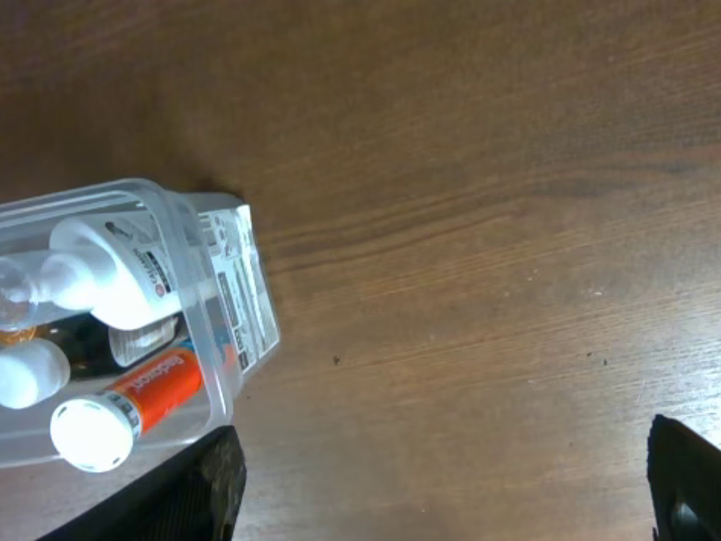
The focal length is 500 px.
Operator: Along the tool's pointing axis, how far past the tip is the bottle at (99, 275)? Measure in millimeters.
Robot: ~130 mm
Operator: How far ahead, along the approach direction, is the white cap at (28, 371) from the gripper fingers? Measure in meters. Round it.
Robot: ~0.12 m
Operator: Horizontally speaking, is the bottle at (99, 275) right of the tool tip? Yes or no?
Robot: No
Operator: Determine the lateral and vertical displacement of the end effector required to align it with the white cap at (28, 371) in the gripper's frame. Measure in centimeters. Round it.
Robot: Left by 19 cm; down by 7 cm
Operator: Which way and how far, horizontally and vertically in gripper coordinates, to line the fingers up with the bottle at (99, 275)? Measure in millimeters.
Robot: Left by 149 mm; down by 23 mm
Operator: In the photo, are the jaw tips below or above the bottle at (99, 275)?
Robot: Below
